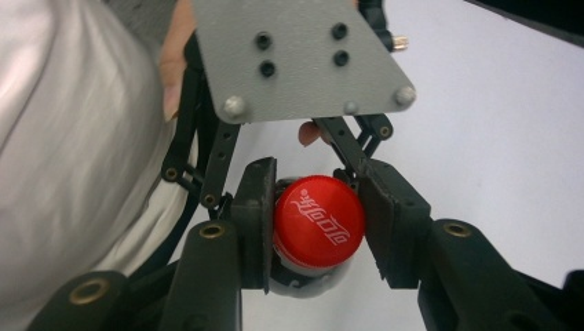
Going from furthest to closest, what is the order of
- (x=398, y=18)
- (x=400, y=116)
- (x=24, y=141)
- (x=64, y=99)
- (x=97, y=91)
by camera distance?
1. (x=398, y=18)
2. (x=400, y=116)
3. (x=97, y=91)
4. (x=64, y=99)
5. (x=24, y=141)

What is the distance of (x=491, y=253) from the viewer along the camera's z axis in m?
0.06

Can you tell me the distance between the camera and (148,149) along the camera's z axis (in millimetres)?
300

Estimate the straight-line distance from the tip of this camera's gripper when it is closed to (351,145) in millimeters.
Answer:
63

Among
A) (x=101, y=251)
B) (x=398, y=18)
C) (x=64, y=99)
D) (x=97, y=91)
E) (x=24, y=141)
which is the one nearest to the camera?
(x=24, y=141)

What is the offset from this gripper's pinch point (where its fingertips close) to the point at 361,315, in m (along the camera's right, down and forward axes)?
(0.056, 0.132, 0.164)

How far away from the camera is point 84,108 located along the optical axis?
24.5 centimetres

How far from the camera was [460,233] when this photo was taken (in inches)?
2.68

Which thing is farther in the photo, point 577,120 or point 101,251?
point 577,120

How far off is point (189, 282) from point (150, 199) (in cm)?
28.2

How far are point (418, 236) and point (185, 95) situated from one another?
0.444 ft

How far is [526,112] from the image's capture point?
360mm

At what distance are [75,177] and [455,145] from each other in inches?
14.79

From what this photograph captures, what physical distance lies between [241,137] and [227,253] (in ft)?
0.86

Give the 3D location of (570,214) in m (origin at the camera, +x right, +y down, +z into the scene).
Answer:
(0.305, 0.054, 0.325)

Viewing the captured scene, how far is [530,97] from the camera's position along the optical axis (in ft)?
1.21

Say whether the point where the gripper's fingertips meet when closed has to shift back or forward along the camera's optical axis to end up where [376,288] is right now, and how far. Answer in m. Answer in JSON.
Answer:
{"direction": "forward", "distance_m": 0.172}

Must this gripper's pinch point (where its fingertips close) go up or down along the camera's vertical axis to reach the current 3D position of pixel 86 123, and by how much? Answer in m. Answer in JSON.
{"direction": "up", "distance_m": 0.041}

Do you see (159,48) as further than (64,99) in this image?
Yes

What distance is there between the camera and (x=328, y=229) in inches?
3.57

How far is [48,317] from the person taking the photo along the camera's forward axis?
0.05 meters

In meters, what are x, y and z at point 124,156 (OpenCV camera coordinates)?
(-0.155, -0.008, 0.278)

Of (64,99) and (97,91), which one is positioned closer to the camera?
(64,99)

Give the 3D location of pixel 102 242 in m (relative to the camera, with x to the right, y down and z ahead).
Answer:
(-0.176, 0.072, 0.277)

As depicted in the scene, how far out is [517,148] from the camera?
344 millimetres

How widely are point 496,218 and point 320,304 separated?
0.684 ft

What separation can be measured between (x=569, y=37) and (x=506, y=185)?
0.25 m
